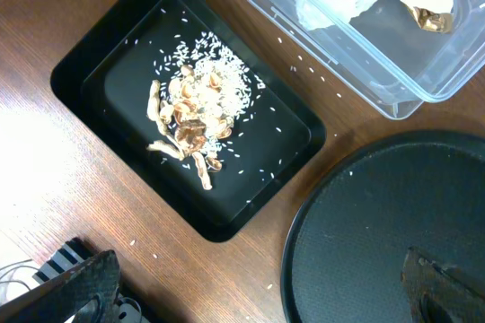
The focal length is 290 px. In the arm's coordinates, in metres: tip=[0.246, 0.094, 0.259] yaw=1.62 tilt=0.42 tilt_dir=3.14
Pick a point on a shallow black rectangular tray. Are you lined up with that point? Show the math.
Shallow black rectangular tray: pixel (104, 74)
Where the gripper would land: (258, 181)
Gap right in the image: about -0.190 m
Gap up in the image: about 0.130 m
Image right, in the arm's axes = (cos(yaw), sin(yaw)) = (cos(1.62), sin(1.62)) = (-0.049, 0.999)
Image up, in the arm's axes = (-sin(yaw), cos(yaw)) = (-0.999, -0.049)
Move = gap right * image right + gap up * image up = -0.190 * (-0.049, 0.999) + 0.130 * (-0.999, -0.049) = (-0.121, -0.196) m
Target = tip + move = (0.246, 0.094) + (-0.121, -0.196) = (0.125, -0.102) m
Distance to move = sqrt((-0.121)^2 + (-0.196)^2) = 0.230 m
Lined up (within 0.02 m)? 0.230 >= 0.02, so no
